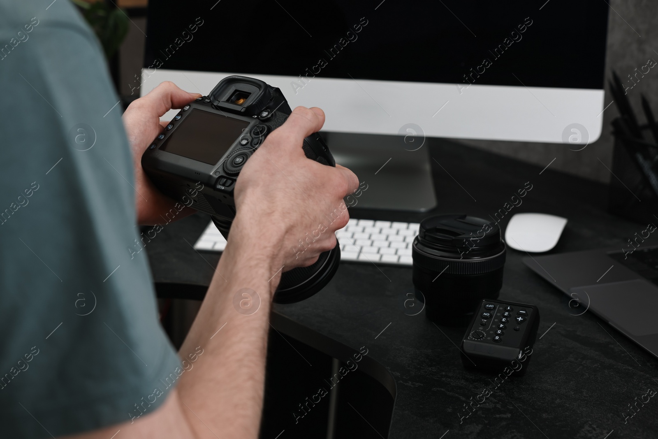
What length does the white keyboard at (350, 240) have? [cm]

Approx. 24 cm

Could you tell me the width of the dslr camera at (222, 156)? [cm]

Approx. 14 cm

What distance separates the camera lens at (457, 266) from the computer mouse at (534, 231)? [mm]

Approx. 224 mm

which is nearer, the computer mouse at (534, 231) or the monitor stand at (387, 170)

The computer mouse

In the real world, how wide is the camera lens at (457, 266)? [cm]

Approx. 9 cm

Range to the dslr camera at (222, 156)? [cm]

Approx. 74 cm

